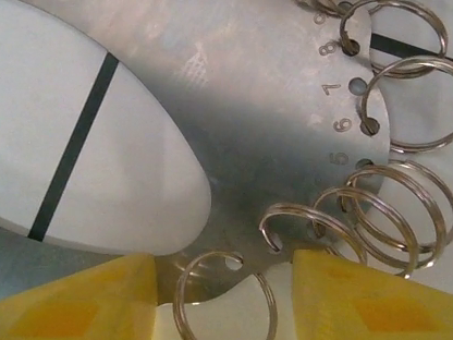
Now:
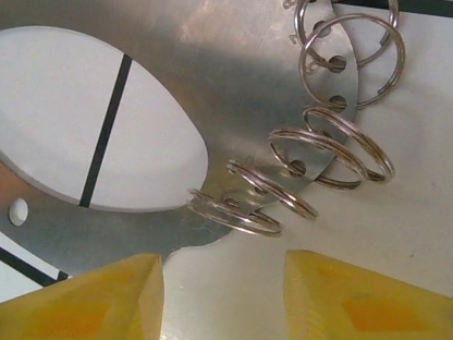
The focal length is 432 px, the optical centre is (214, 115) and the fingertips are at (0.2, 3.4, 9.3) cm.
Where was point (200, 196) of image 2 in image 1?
[198, 245]
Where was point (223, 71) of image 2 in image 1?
[241, 107]
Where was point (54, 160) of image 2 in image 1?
out of view
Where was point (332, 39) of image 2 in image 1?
[367, 100]
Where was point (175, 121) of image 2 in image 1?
[174, 151]
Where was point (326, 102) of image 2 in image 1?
[356, 164]
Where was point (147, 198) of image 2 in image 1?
[127, 238]
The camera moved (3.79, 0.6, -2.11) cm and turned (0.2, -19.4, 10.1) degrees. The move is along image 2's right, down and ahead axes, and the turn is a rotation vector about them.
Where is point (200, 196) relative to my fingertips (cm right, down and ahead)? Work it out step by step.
Match in image 1: (198, 245)
Lens distortion: small
Corrected for the turn = (198, 245) rotated by (-0.2, 19.4, -10.1) degrees = (373, 241)
Shift in x = 373 - 200 = 173 px
Pixels from centre = 373 - 214 = 159 px
Depth = (focal length × move right - pixels from centre × move ahead) / shift = (432 × 3.79 - 159 × (-2.11)) / 173 = (1637.28 - (-335.49)) / 173 = 1972.77 / 173 = 11.4 cm
Right of the camera = (x - centre x) × depth / focal length = (200 - 214) × 11.4 / 432 = -0.4 cm
Down from the camera = (y - centre y) × depth / focal length = (196 - 115) × 11.4 / 432 = 2.1 cm
Offset = (right, down, depth) - fingertips = (-0.4, 2.1, 11.4) - (0.2, 3.4, 9.3) = (-0.6, -1.3, 2.1) cm
Would the fingertips close on that exact spot? no
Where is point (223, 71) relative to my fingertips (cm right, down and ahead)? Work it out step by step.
Match in image 1: (241, 107)
Lens distortion: small
Corrected for the turn = (241, 107) rotated by (-0.2, 19.4, -10.1) degrees = (394, 89)
Shift in x = 394 - 223 = 171 px
Pixels from centre = 394 - 214 = 180 px
Depth = (focal length × move right - pixels from centre × move ahead) / shift = (432 × 3.79 - 180 × (-2.11)) / 171 = (1637.28 - (-379.8)) / 171 = 2017.08 / 171 = 11.8 cm
Right of the camera = (x - centre x) × depth / focal length = (223 - 214) × 11.8 / 432 = 0.2 cm
Down from the camera = (y - centre y) × depth / focal length = (71 - 115) × 11.8 / 432 = -1.2 cm
Offset = (right, down, depth) - fingertips = (0.2, -1.2, 11.8) - (0.2, 3.4, 9.3) = (0.0, -4.6, 2.5) cm
Would the fingertips close on that exact spot? no
